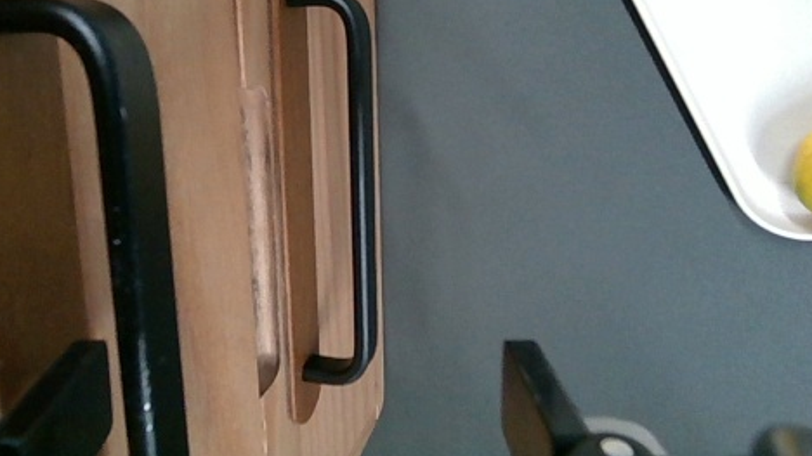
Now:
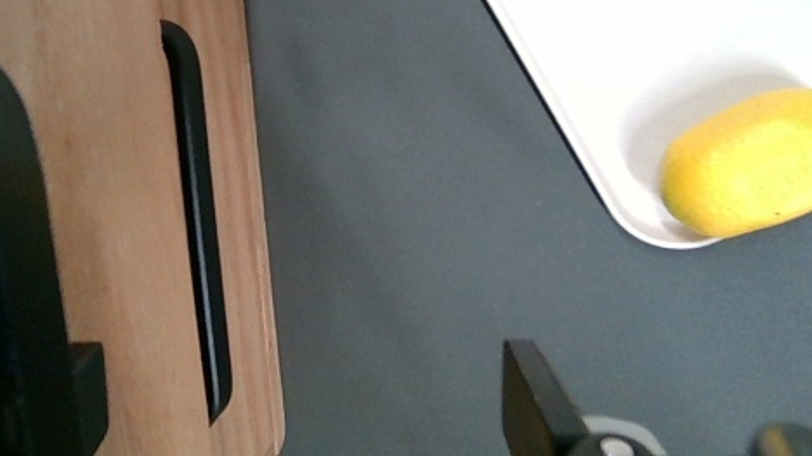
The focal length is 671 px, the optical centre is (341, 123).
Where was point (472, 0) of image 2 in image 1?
out of view
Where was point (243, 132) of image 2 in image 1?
hidden
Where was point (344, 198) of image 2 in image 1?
[461, 175]
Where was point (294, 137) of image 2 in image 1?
[415, 114]
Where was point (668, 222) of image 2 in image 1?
[795, 214]
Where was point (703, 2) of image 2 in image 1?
out of view
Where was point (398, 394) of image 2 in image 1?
[500, 369]
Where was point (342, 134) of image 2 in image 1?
[464, 113]
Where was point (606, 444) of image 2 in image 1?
on the gripper
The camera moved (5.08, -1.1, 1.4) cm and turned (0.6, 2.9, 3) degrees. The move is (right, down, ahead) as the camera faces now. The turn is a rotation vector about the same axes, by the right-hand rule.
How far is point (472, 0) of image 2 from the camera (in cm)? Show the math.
In image 1: out of view, so can't triangulate
Depth ~ 34.2 cm
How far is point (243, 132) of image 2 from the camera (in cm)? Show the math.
In image 1: hidden, so can't triangulate
Depth ~ 37.2 cm
